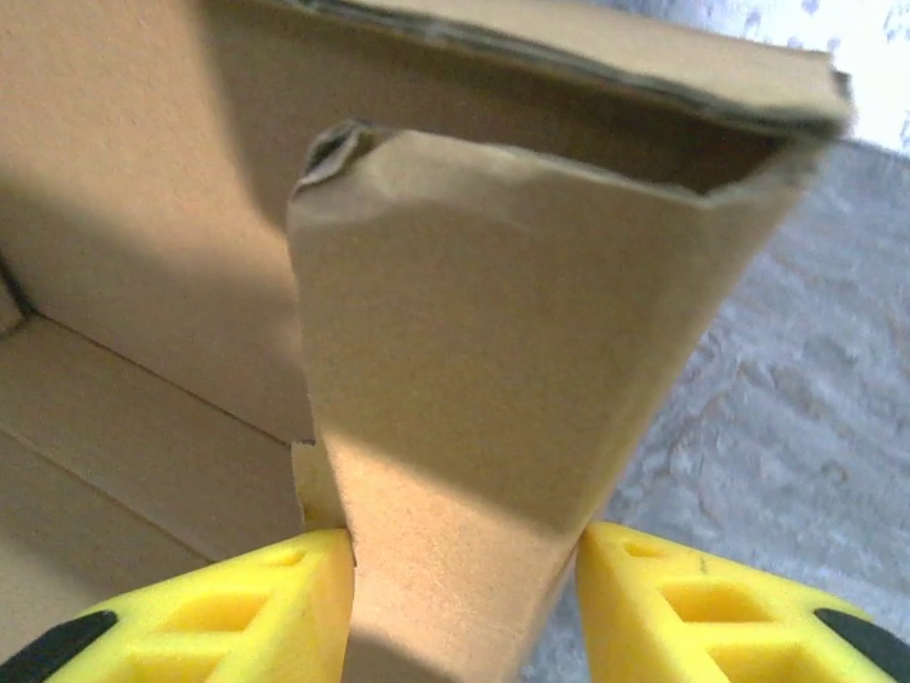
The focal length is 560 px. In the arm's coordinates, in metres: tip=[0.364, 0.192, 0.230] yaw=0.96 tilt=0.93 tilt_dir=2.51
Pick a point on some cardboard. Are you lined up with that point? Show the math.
Cardboard: at (506, 302)
Spot straight below the gripper: (463, 552)
Error right in the picture ~ 0.004 m
Error up in the picture ~ 0.016 m
Picture right, in the arm's axes = (cos(yaw), sin(yaw)) = (cos(0.96), sin(0.96)) = (0.574, 0.819)
Picture up, in the arm's axes = (-sin(yaw), cos(yaw)) = (-0.819, 0.574)
Move = error right * picture right + error up * picture up = 0.004 * (0.574, 0.819) + 0.016 * (-0.819, 0.574) = (-0.011, 0.012) m
Target = tip + move = (0.364, 0.192) + (-0.011, 0.012) = (0.353, 0.204) m
Distance to move = sqrt((-0.011)**2 + 0.012**2) = 0.016 m
Lined up (within 0.02 m)? 0.016 < 0.02, so yes
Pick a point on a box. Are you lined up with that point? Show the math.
Box: at (162, 121)
Spot straight below the gripper: (463, 552)
Error right in the picture ~ -0.059 m
Error up in the picture ~ 0.079 m
Picture right, in the arm's axes = (cos(yaw), sin(yaw)) = (cos(0.96), sin(0.96)) = (0.574, 0.819)
Picture up, in the arm's axes = (-sin(yaw), cos(yaw)) = (-0.819, 0.574)
Move = error right * picture right + error up * picture up = -0.059 * (0.574, 0.819) + 0.079 * (-0.819, 0.574) = (-0.099, -0.003) m
Target = tip + move = (0.364, 0.192) + (-0.099, -0.003) = (0.265, 0.189) m
Distance to move = sqrt((-0.099)**2 + (-0.003)**2) = 0.099 m
Lined up (within 0.02 m)? 0.099 >= 0.02, so no
